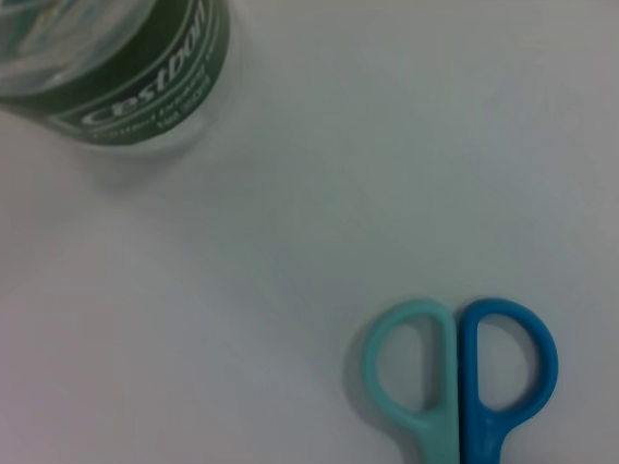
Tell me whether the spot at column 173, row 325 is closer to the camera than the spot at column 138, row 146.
no
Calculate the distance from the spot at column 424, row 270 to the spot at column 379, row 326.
approximately 2.0 centimeters
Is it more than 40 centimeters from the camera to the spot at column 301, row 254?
no
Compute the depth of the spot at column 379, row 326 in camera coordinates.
approximately 18.3 centimeters
